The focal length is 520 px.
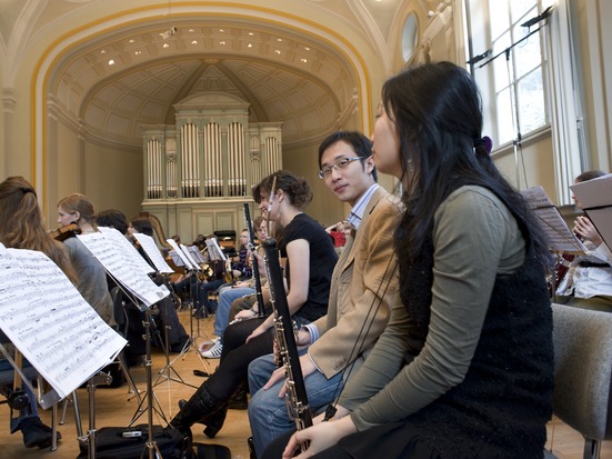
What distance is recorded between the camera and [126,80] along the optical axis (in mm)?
11870

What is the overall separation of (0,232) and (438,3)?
21.2 ft

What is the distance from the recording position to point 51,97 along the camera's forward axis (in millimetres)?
9563

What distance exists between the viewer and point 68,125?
10.6 m

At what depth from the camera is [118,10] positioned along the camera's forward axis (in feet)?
30.9

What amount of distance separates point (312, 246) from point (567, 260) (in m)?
1.63

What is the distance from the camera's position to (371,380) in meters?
1.26

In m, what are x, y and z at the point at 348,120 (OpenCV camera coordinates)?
(0.88, -2.28, 11.00)

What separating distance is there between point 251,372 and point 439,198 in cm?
122

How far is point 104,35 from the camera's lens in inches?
376

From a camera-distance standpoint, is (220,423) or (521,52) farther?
(521,52)

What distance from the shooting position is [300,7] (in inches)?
384

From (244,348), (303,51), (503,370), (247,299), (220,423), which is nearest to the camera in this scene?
(503,370)

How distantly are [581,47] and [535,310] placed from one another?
407 centimetres

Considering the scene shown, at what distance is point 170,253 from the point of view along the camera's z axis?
653cm

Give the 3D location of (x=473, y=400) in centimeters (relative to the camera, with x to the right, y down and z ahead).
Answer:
(33, 34, 104)

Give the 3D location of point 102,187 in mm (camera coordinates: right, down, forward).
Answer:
(-4837, -1005, 12311)

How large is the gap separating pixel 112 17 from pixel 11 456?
345 inches

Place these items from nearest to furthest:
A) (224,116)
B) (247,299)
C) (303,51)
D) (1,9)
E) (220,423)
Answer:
(220,423) → (247,299) → (1,9) → (303,51) → (224,116)

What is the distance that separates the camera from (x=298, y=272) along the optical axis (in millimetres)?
2303

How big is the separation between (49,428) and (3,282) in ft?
5.46

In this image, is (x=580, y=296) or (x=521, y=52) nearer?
(x=580, y=296)

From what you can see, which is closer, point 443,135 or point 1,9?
point 443,135
